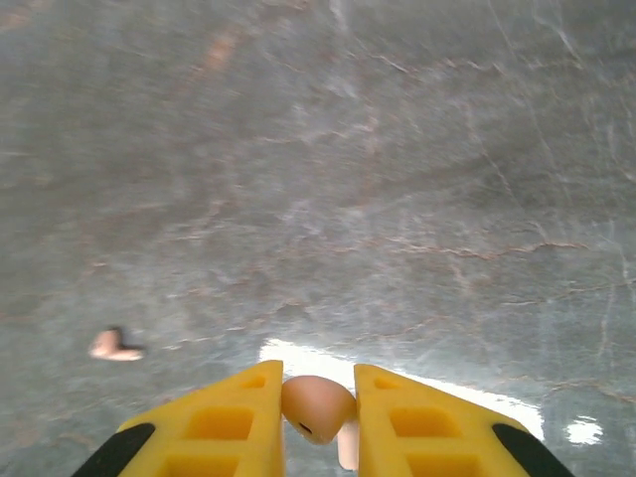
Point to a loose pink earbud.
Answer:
(114, 346)

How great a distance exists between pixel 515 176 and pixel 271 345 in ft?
0.435

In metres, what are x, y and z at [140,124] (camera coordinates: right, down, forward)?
(-0.099, -0.060, 0.211)

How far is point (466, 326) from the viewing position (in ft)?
0.502

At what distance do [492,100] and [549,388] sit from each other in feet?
0.355

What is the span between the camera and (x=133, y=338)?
0.769 feet

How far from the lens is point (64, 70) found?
23.1 centimetres

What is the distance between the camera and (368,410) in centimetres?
6.8

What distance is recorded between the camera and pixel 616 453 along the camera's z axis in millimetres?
137

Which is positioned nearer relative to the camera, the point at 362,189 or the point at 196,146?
the point at 362,189

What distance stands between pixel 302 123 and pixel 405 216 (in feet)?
0.200

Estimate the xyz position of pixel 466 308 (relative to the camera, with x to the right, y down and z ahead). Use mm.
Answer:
(57, 29, 152)

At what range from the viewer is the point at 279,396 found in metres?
0.074

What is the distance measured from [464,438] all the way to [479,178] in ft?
0.349

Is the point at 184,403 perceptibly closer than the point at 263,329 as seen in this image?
Yes

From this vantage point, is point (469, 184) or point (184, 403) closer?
point (184, 403)

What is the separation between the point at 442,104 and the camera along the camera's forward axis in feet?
0.482

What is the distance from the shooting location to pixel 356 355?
0.573 ft
